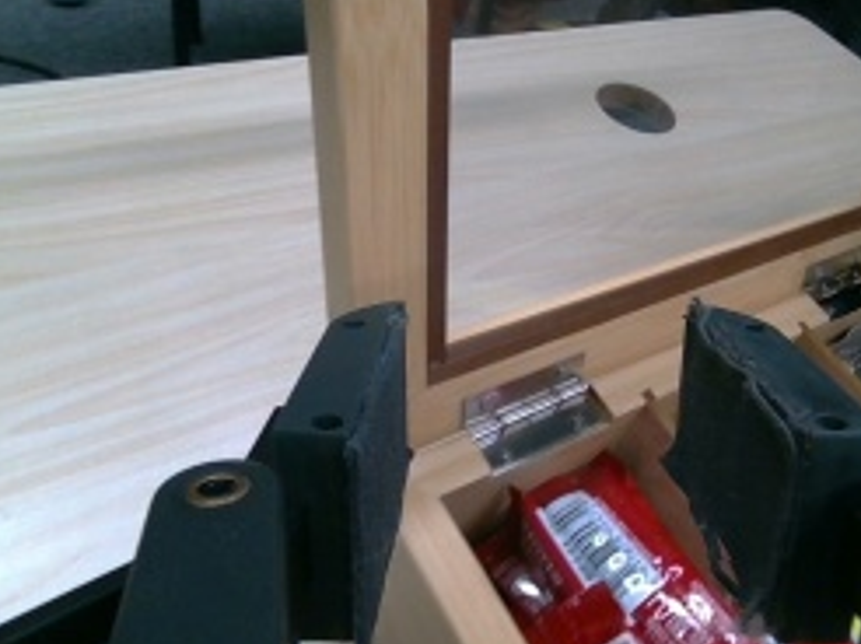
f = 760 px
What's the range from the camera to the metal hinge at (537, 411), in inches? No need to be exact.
8 inches
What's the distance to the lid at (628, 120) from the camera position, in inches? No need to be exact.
7 inches
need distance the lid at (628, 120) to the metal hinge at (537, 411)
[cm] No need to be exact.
8 centimeters
